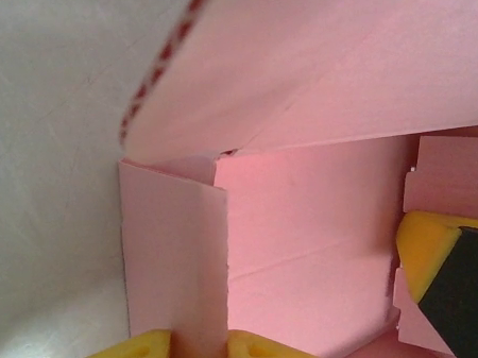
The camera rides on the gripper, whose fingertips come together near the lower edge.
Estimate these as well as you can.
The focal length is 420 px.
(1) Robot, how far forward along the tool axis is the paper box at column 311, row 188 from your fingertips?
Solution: 7.4 centimeters
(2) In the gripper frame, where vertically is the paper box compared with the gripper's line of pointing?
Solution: 0.6 centimeters up
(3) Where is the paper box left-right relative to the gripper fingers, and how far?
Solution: 4.4 centimeters to the right
